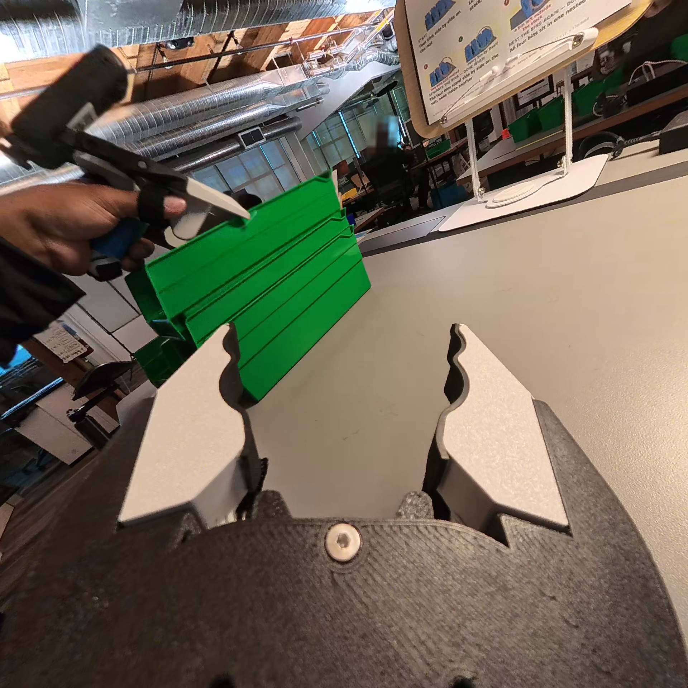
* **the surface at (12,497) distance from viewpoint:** 3056 millimeters
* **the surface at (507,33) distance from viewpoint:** 416 millimeters
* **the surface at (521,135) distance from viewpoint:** 1612 millimeters
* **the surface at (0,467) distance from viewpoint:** 3445 millimeters
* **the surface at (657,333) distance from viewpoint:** 179 millimeters
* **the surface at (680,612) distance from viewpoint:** 97 millimeters
